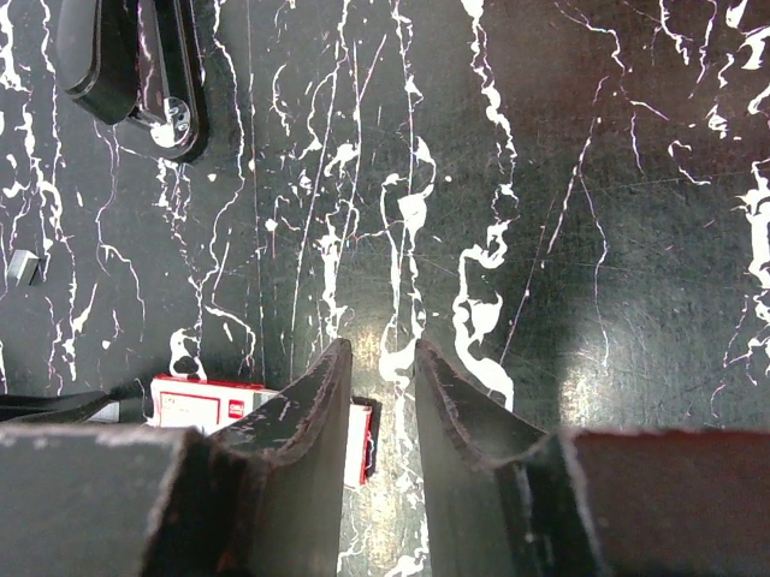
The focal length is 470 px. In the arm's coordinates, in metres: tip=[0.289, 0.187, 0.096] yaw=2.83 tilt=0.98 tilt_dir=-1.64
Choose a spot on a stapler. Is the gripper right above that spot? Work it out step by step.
Stapler: at (126, 54)
Spot straight below the gripper: (446, 343)
Error right in the image ~ -0.139 m
Error up in the image ~ 0.141 m
Image right, in the arm's axes = (cos(yaw), sin(yaw)) = (cos(2.83), sin(2.83)) = (-0.952, 0.307)
Image up, in the arm's axes = (-sin(yaw), cos(yaw)) = (-0.307, -0.952)
Move = error right * image right + error up * image up = -0.139 * (-0.952, 0.307) + 0.141 * (-0.307, -0.952) = (0.089, -0.177) m
Target = tip + move = (0.289, 0.187) + (0.089, -0.177) = (0.378, 0.010) m
Length of the move = sqrt(0.089**2 + (-0.177)**2) = 0.198 m
Lined up (within 0.02 m)? 0.198 >= 0.02, so no
